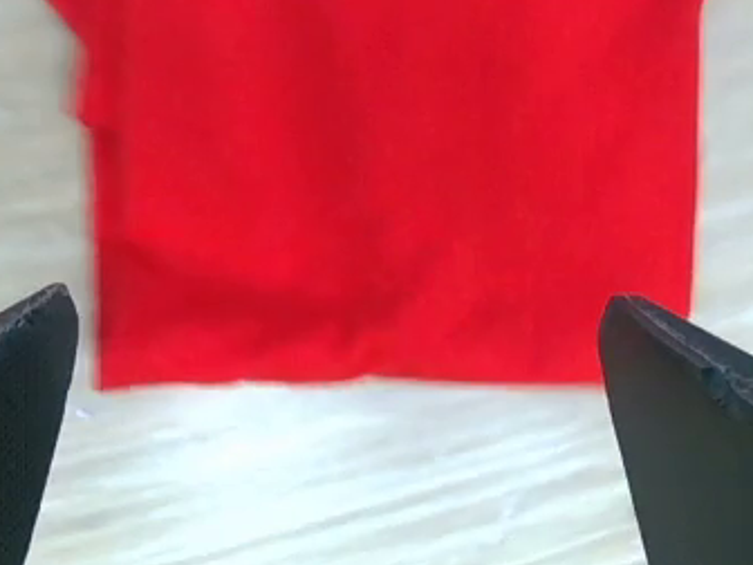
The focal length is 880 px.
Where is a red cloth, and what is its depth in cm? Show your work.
Location: (391, 79)
Edge pixels: (84, 67), (696, 140)
Apparent span = √((696 - 84)² + (140 - 67)²) = 616 px
Real span ≈ 23.5 cm
Depth = focal length × real span / apparent span = 880 × 23.5 / 616 = 33.6 cm
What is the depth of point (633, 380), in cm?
13.4
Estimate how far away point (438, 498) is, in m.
0.372
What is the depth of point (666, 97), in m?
0.347
